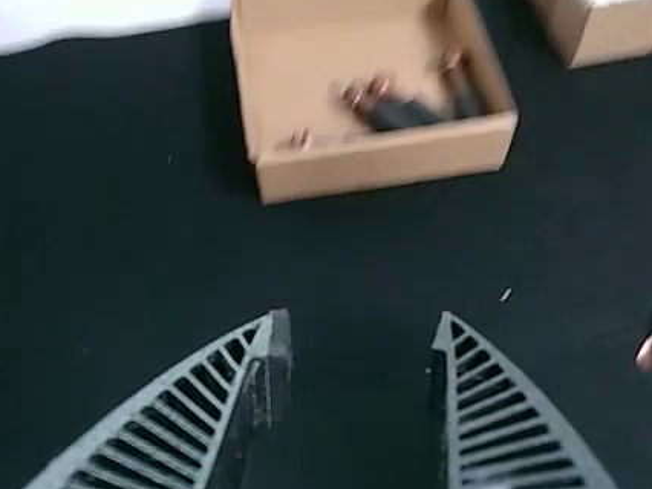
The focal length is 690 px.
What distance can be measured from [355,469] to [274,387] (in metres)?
0.22

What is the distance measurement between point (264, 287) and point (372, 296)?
0.203ft

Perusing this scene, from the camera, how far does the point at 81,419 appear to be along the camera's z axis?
1.175 ft

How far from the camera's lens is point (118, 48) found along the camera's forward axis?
20.20 inches

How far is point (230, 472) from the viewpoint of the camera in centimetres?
10.7

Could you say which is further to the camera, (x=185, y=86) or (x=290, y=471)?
(x=185, y=86)

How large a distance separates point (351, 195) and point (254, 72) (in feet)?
0.39

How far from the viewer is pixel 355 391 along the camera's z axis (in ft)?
1.16

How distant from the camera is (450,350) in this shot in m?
0.12

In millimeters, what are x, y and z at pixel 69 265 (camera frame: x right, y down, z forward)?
(-152, 13, 413)

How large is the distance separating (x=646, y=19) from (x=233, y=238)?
300 millimetres

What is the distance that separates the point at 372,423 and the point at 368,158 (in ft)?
0.49

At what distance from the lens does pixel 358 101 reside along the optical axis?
17.39 inches

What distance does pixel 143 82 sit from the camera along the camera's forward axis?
0.49 m

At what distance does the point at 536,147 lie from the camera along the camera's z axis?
431mm

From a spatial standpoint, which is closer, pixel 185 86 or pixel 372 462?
pixel 372 462

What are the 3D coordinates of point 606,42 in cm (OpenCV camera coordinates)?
(18.5, -13.3, 45.6)

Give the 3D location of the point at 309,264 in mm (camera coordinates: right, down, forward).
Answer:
(-9, 12, 399)

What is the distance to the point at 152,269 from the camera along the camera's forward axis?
406 mm

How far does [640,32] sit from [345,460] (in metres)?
0.34
